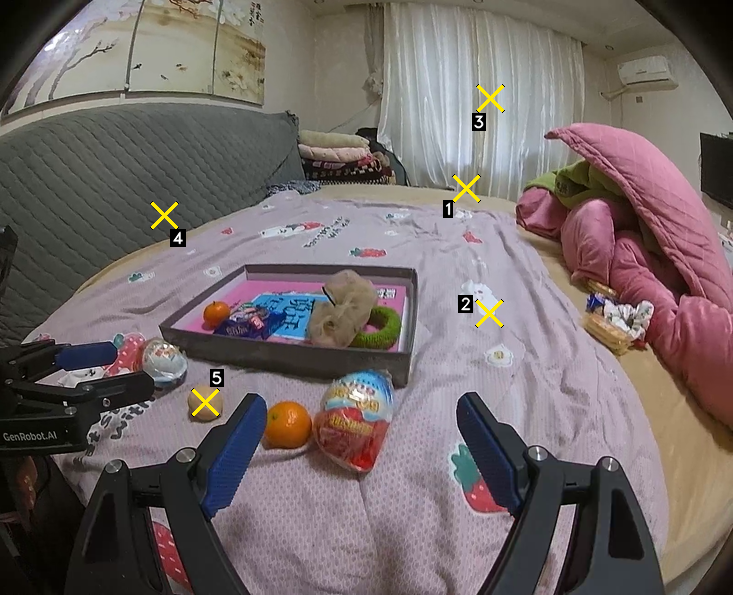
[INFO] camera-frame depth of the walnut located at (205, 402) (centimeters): 21.3
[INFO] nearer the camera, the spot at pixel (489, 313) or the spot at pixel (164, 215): spot at pixel (489, 313)
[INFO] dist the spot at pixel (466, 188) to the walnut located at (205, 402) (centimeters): 290.2
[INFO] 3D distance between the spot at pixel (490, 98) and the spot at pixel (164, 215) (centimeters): 284.9
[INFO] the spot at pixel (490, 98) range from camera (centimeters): 187.6
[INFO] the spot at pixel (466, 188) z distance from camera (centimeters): 247.3
